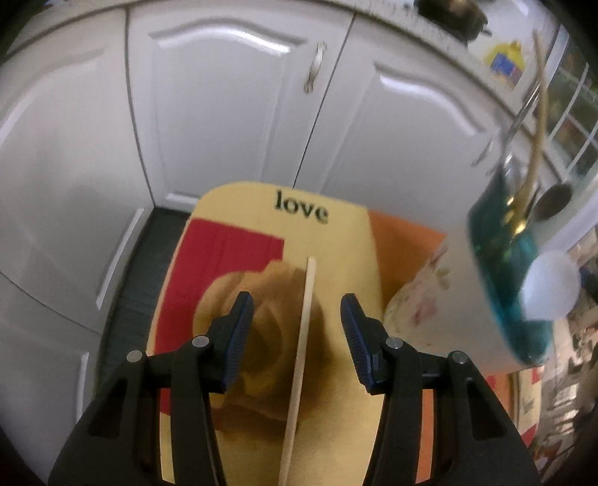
Seen from the camera, point (331, 138) lies at a depth of 46 centimetres.
Of point (355, 389) and point (159, 135), the one with the larger depth is point (159, 135).
By my estimate, point (142, 276) is 59 centimetres from the camera.
Along the camera's viewing axis, point (349, 186) is 57 centimetres out.
Measured from the camera, point (407, 258) is 23 centimetres away.
From the viewpoint of this photo, point (345, 239) is 22 centimetres away.
The estimated distance from point (355, 389) to point (159, 135) is 64 centimetres.
